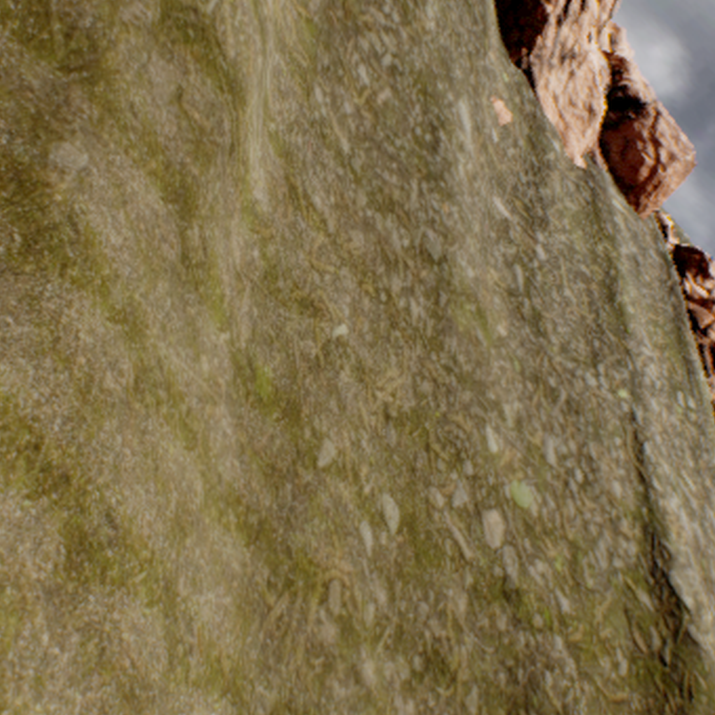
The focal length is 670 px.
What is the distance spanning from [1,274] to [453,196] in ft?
71.4

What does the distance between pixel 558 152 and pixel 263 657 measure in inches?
1411

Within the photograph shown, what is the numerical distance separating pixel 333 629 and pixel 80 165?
1317 cm

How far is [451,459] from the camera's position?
24768mm

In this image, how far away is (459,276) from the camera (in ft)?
91.4

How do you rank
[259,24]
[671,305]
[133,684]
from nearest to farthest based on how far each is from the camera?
[133,684]
[259,24]
[671,305]

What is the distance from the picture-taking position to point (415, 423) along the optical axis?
23694 millimetres

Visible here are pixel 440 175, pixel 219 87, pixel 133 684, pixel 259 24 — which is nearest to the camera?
pixel 133 684

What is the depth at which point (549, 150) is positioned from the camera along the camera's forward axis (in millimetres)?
41234

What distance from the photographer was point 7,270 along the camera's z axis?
9.76 metres

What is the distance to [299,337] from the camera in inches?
762

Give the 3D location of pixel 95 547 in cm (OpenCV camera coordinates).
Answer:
(-425, 302, 1078)

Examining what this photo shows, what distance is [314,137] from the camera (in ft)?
70.8

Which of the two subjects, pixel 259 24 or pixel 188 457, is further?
pixel 259 24

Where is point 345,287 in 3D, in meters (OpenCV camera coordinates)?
(-0.45, -2.39, 21.91)

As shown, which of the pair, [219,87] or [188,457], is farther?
[219,87]

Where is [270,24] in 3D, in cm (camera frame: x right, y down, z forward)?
(-254, -974, 1847)

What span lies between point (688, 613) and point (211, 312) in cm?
2784

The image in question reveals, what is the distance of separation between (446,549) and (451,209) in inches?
526

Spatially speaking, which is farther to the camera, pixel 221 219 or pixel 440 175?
pixel 440 175

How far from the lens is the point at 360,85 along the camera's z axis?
25.0 meters

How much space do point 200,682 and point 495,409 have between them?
17224 millimetres

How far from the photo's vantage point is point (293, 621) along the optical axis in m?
17.0
